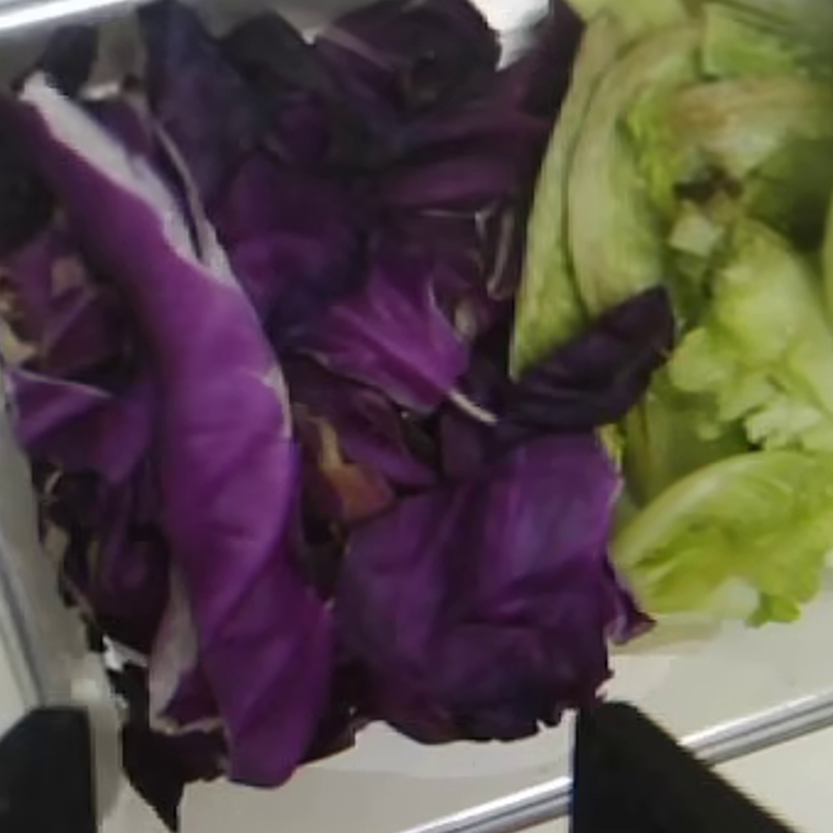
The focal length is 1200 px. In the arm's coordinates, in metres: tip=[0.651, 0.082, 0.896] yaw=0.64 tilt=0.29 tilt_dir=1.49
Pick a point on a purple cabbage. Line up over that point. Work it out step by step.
Purple cabbage: pixel (275, 476)
Where the gripper would land: (248, 636)
Gap right in the image ≈ 0.005 m
Gap up in the image ≈ 0.025 m
Image right, in the arm's axes = (cos(yaw), sin(yaw)) = (cos(0.64), sin(0.64)) = (0.802, 0.597)
Image up, in the arm's axes = (-sin(yaw), cos(yaw)) = (-0.597, 0.802)
Move = gap right × image right + gap up × image up = 0.005 × (0.802, 0.597) + 0.025 × (-0.597, 0.802) = (-0.011, 0.023) m
Goal = tip + move = (0.651, 0.082) + (-0.011, 0.023) = (0.640, 0.105) m
Length of the move = √((-0.011)² + 0.023²) = 0.025 m
Lined up already (within 0.02 m)? 0.025 ≥ 0.02, so no
